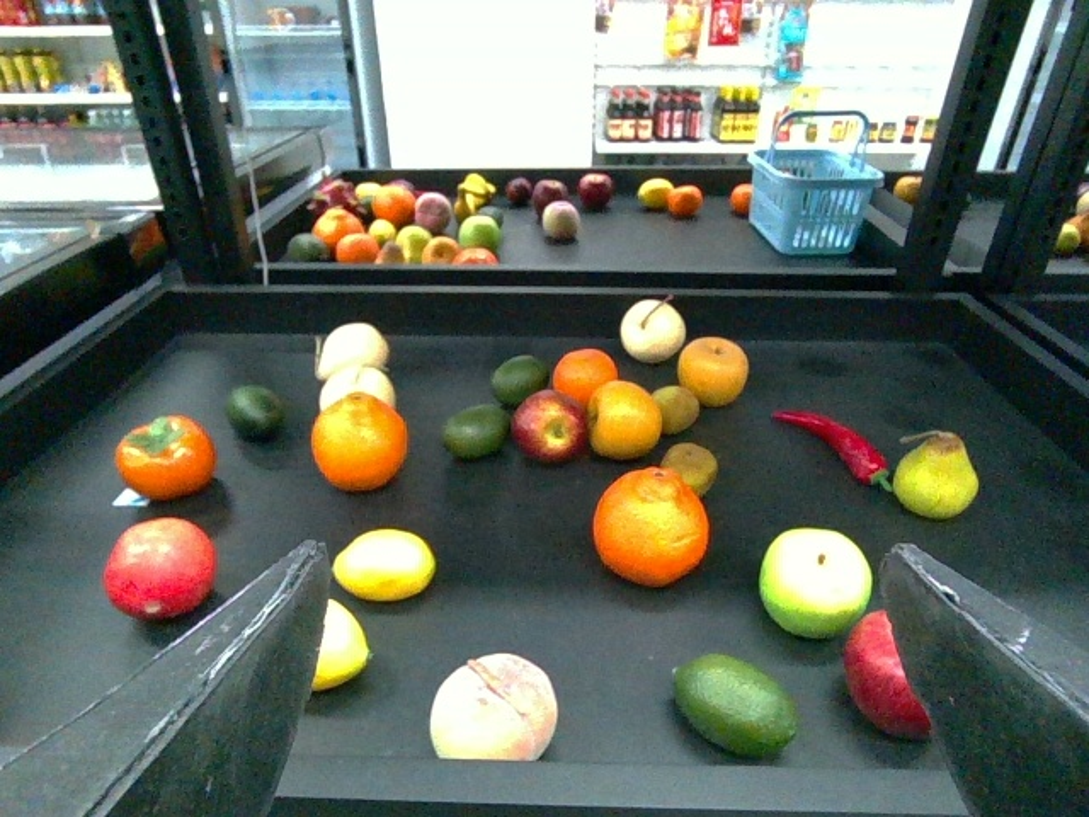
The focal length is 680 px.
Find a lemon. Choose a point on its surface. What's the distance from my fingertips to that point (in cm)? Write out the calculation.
Where the fingertips would meet: at (598, 569), depth ≈ 10.0 cm
Lemon: at (387, 565), depth ≈ 55.5 cm
Ahead = object depth − fingertip depth = 55.5 − 10.0 = 45.5 cm
Right of the fingertips ≈ -13.7 cm
Down from the fingertips ≈ 10.0 cm
Straight-line distance = √(ahead² + right² + down²) = √(45.5² + (-13.7)² + 10.0²) = 48.6 cm
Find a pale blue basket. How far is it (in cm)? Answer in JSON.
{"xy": [810, 194], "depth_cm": 141.2}
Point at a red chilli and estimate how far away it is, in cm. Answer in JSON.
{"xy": [868, 463], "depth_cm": 70.1}
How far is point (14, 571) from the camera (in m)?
0.605
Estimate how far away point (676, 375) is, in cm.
94.3
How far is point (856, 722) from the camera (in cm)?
47.4
